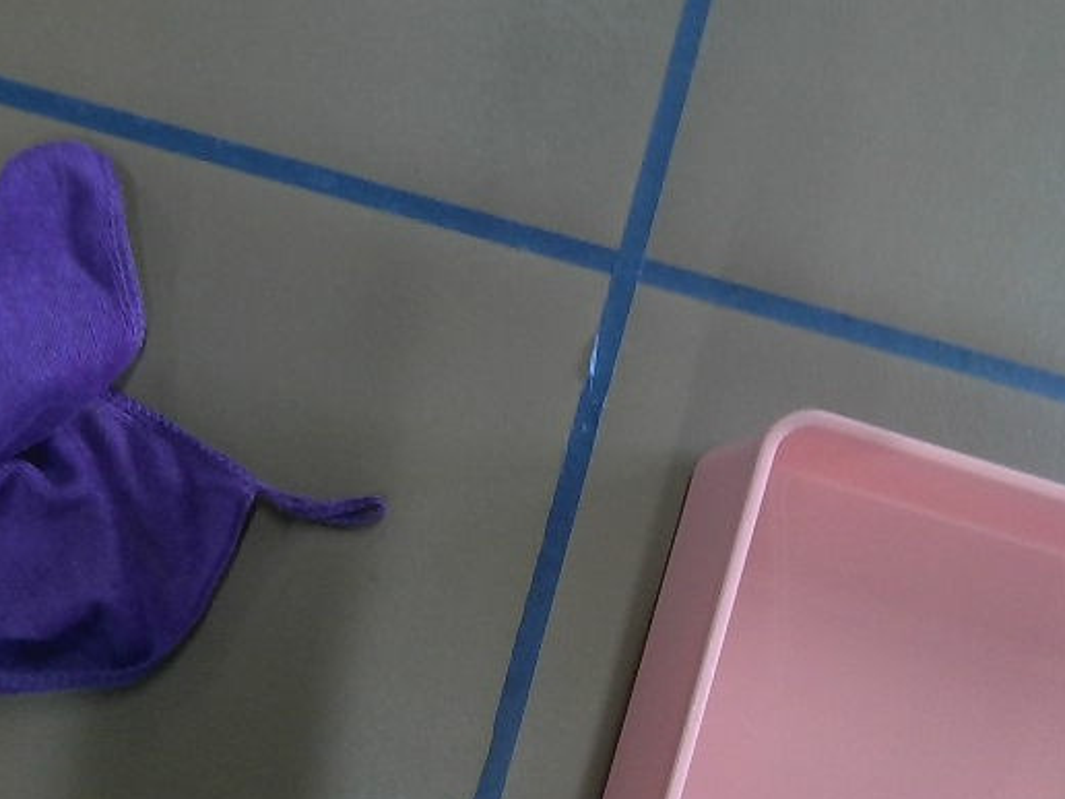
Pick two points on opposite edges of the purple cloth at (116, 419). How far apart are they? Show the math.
True size ≈ 18.4 cm
Endpoints: (116, 182), (116, 684)
Apparent size = 684 − 182 = 502 px
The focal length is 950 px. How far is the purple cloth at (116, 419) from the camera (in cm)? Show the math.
Depth = focal length × true size / apparent size = 950 × 18.4 / 502 = 34.8 cm
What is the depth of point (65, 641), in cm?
34.8
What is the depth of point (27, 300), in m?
0.340
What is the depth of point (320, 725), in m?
0.360
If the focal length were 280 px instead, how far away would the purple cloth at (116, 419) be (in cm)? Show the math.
Depth = focal length × true size / apparent size = 280 × 18.4 / 502 = 10.3 cm
